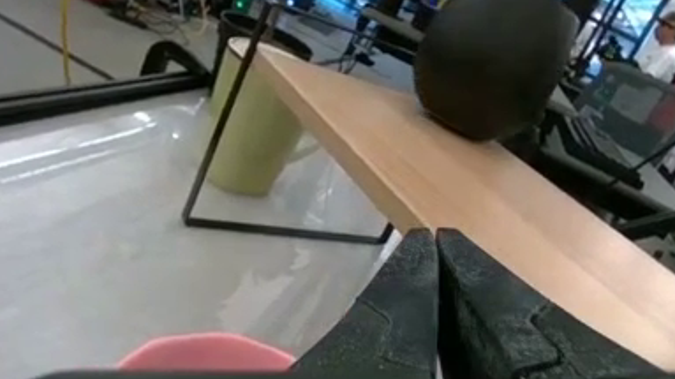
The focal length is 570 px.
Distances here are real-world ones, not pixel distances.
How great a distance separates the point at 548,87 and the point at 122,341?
0.329 metres

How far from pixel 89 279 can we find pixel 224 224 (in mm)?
131

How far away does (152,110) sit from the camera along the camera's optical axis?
62.0 cm

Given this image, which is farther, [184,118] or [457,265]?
[184,118]

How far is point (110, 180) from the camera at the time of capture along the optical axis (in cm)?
46.5

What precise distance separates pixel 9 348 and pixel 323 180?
39.0cm

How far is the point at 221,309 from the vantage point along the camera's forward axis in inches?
15.21

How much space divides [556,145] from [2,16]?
10.032 feet

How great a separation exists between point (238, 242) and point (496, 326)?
40.9cm

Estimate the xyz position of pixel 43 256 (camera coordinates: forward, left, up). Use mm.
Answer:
(361, 178, -40)

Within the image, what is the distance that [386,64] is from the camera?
4.018 ft

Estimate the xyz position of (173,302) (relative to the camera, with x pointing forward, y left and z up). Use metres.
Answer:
(0.372, 0.103, -0.071)

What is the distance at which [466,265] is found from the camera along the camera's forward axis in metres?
0.086

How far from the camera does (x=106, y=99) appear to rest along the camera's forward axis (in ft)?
1.903

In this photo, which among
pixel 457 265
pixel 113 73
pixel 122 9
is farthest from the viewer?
pixel 122 9

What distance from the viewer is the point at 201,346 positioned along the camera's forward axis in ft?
0.689

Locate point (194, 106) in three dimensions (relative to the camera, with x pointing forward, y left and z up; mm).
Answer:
(679, 166, 98)

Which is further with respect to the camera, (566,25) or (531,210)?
(566,25)

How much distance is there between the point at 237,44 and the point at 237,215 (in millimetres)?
152

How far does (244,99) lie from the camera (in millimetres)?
488

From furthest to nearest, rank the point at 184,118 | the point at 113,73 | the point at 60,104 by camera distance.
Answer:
1. the point at 113,73
2. the point at 184,118
3. the point at 60,104

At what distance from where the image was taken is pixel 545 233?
30.6 centimetres

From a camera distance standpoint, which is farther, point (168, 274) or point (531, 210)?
point (168, 274)
